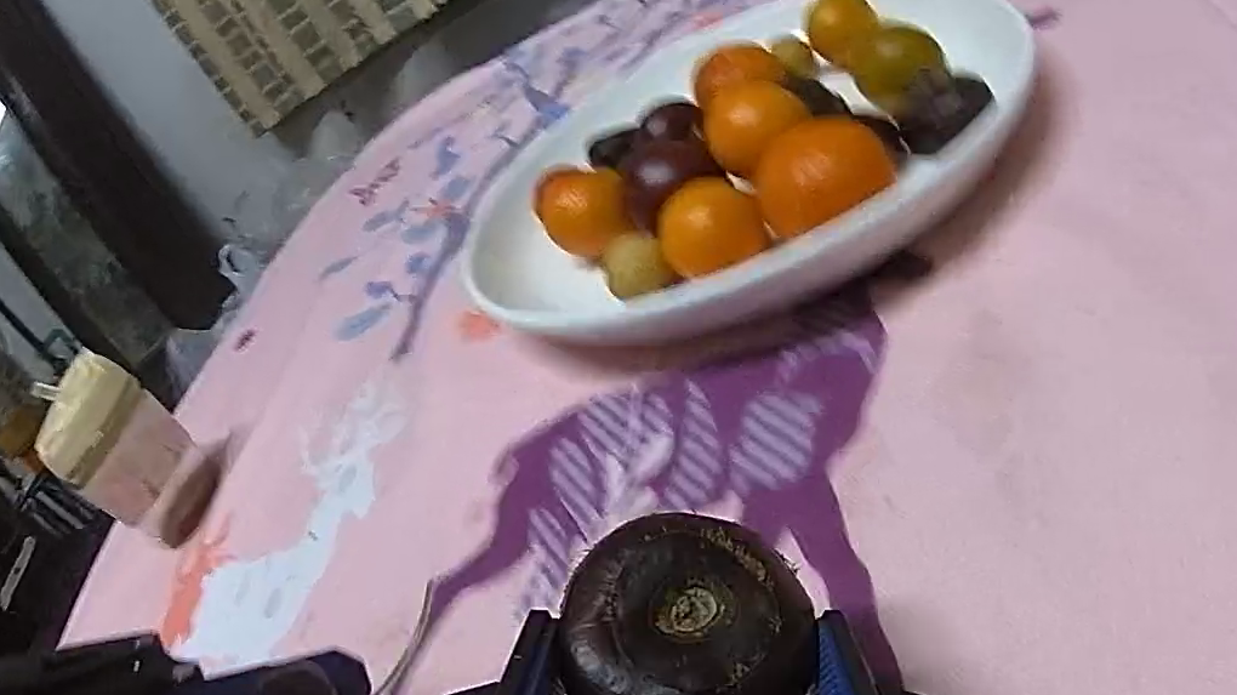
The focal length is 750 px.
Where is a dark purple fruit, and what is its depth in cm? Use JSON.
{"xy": [667, 123], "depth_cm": 29.0}
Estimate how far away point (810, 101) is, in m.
0.264
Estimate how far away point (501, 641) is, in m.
0.209
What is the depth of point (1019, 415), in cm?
16.9
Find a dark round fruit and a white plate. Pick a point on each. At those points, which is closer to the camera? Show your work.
Dark round fruit: pixel (687, 626), depth ≈ 11.5 cm
White plate: pixel (525, 282), depth ≈ 30.8 cm
Comparison: 11.5 < 30.8
Answer: dark round fruit
